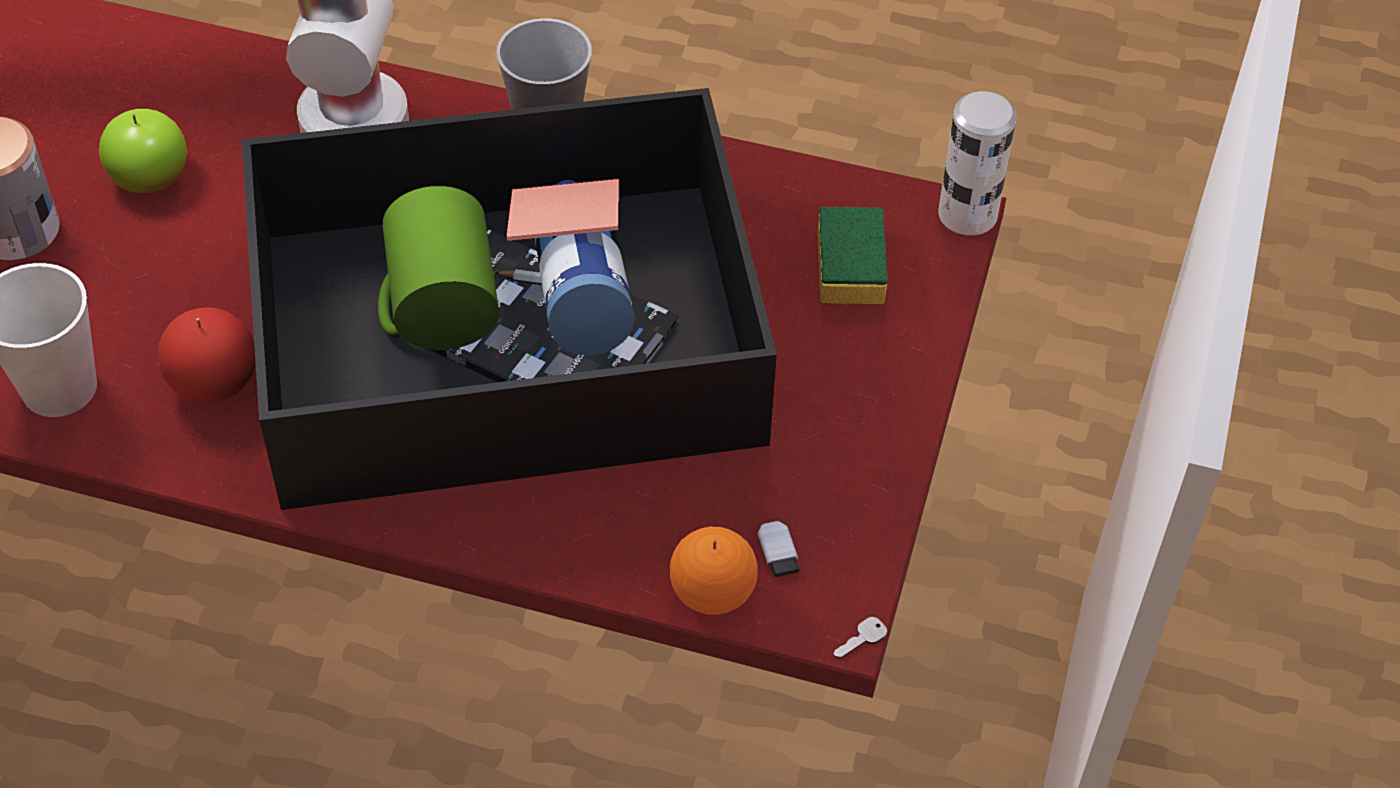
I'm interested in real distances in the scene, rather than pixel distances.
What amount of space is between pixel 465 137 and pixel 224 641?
776mm

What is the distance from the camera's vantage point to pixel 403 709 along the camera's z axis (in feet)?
7.51

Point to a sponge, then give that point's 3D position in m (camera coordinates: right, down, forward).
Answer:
[852,255], at (0.132, -0.120, 1.846)

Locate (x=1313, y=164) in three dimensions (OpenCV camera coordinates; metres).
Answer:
(0.810, -0.303, 2.815)

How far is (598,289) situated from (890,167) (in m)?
1.17

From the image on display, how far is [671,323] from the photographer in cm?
181.9

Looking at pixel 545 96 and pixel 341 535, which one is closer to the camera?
pixel 341 535

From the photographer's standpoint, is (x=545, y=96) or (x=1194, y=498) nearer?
(x=1194, y=498)

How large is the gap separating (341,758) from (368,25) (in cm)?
81.7

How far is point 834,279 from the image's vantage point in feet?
6.00

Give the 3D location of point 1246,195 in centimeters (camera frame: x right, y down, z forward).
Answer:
(37.0, -13.5, 144.6)

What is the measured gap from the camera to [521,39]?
1945 mm

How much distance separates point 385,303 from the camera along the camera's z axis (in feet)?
6.00

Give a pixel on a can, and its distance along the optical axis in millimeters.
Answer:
(976,162), 1828 millimeters

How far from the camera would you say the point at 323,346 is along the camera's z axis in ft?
5.94

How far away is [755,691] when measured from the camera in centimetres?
231.2

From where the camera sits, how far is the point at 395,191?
6.125ft

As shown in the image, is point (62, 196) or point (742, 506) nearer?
point (742, 506)

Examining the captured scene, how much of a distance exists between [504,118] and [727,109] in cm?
106.6
